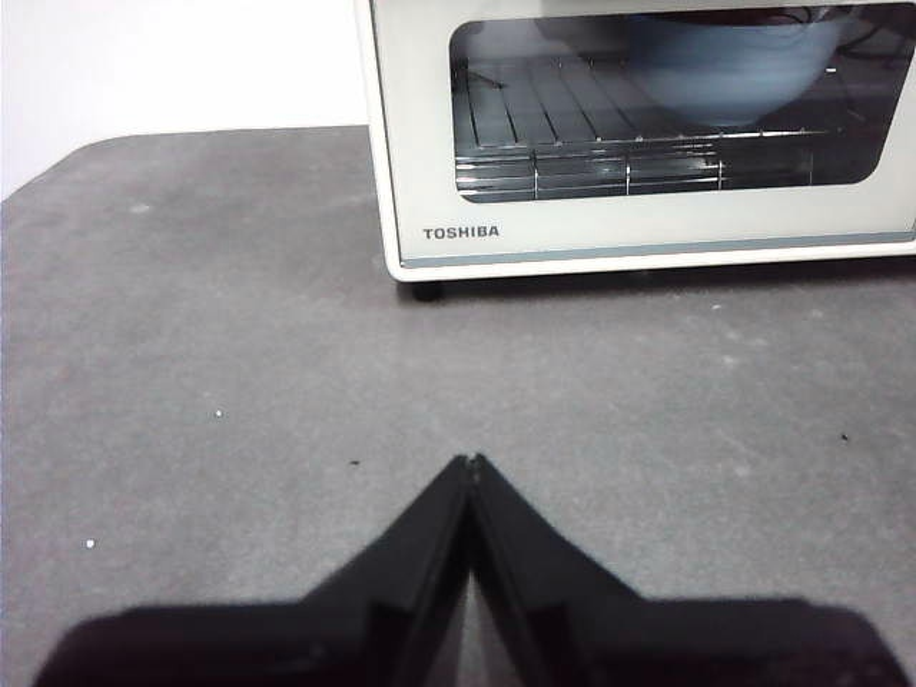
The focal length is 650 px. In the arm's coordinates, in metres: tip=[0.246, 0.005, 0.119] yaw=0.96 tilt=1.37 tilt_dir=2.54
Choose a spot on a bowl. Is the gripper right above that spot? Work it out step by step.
Bowl: pixel (717, 72)
Going straight down, the gripper lands: below the image
Error right in the image ~ 0.119 m
Error up in the image ~ 0.250 m
Image right, in the arm's axes = (cos(yaw), sin(yaw)) = (cos(0.96), sin(0.96)) = (0.574, 0.819)
Image up, in the arm's axes = (-sin(yaw), cos(yaw)) = (-0.819, 0.574)
Move = error right * image right + error up * image up = 0.119 * (0.574, 0.819) + 0.250 * (-0.819, 0.574) = (-0.136, 0.241) m
Target = tip + move = (0.246, 0.005) + (-0.136, 0.241) = (0.110, 0.246) m
Length of the move = sqrt((-0.136)**2 + 0.241**2) = 0.277 m
Lined up (within 0.02 m)? 0.277 >= 0.02, so no
